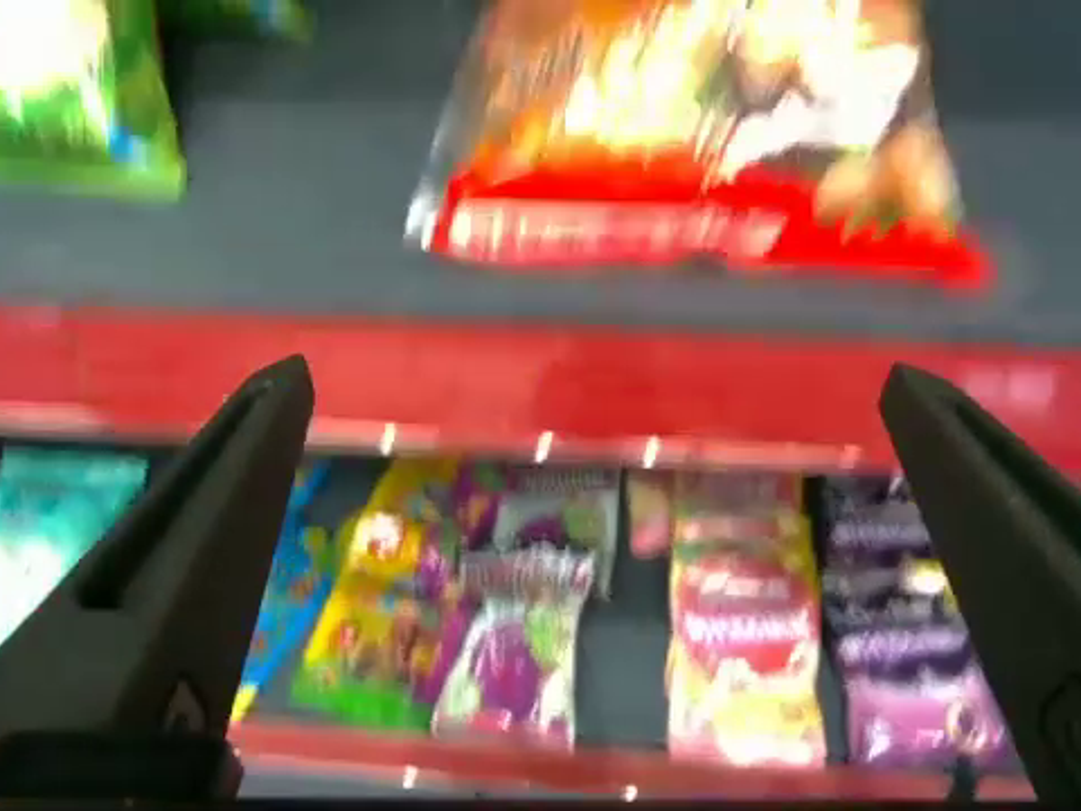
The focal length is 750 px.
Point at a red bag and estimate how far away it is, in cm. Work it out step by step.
Position in the image: (694, 136)
Opposite edges: (441, 122), (943, 142)
Apparent size = sqrt((943 - 441)^2 + (142 - 122)^2) = 502 px
Real size ≈ 15.7 cm
Depth = focal length * real size / apparent size = 750 * 15.7 / 502 = 23.5 cm
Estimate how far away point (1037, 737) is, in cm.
9.1
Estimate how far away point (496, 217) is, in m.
0.231
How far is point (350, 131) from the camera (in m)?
0.297
